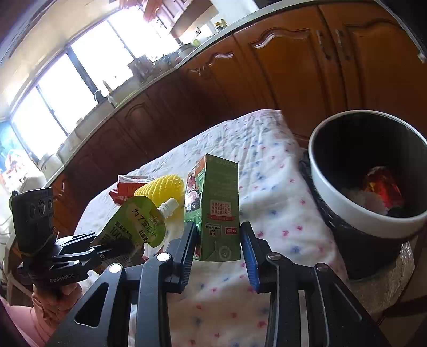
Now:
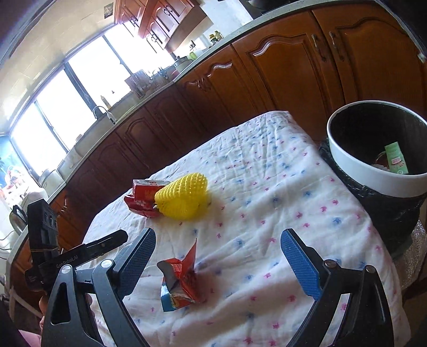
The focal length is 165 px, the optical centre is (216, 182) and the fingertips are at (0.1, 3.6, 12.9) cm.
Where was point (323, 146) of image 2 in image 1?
[303, 160]
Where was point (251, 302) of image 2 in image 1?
[197, 310]
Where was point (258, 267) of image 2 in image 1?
[210, 278]
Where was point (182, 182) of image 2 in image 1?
[158, 185]
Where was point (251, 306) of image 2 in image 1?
[197, 313]
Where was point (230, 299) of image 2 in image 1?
[182, 303]
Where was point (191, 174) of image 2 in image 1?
[169, 176]
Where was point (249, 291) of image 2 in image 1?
[197, 299]
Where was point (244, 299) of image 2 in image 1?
[192, 306]
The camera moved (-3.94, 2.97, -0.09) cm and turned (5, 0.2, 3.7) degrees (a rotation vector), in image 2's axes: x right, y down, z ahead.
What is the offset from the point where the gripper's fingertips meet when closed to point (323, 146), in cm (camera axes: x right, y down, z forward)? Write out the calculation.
Same point in image 1: (303, 160)
Lens distortion: too large to triangulate
Estimated depth ≈ 18.5 cm
Right of the camera ≈ 14.4 cm
Down from the camera ≈ -4.9 cm
Offset = (right, down, depth) − fingertips = (14.4, -4.9, 18.5) − (0.1, 3.6, 12.9) = (14.3, -8.5, 5.6) cm
If I closed now, would that point be between the fingertips? no
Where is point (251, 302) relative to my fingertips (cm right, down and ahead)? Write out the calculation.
Same point in image 1: (197, 310)
Lens distortion: too large to triangulate
Estimated depth ≈ 11.1 cm
Right of the camera ≈ 3.0 cm
Down from the camera ≈ 10.2 cm
Offset = (right, down, depth) − fingertips = (3.0, 10.2, 11.1) − (0.1, 3.6, 12.9) = (2.9, 6.6, -1.8) cm
If I closed now, would that point be between the fingertips? no
